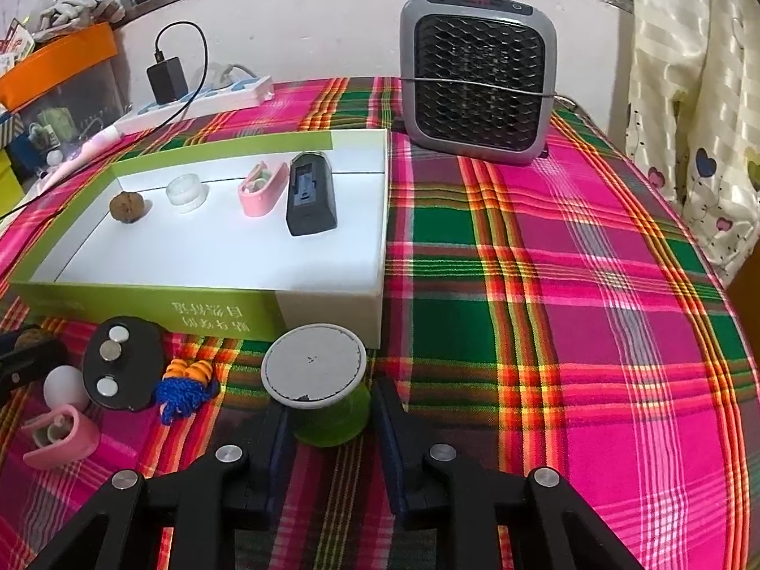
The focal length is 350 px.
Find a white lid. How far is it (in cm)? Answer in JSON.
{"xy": [315, 363], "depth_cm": 10.7}
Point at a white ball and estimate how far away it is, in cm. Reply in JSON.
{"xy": [64, 388], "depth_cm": 12.5}
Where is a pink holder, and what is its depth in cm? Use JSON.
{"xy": [262, 186], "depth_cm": 22.2}
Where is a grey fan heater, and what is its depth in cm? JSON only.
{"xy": [479, 54], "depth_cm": 17.6}
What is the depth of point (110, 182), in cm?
25.3
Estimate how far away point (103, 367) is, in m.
0.130
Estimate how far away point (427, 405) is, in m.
0.126
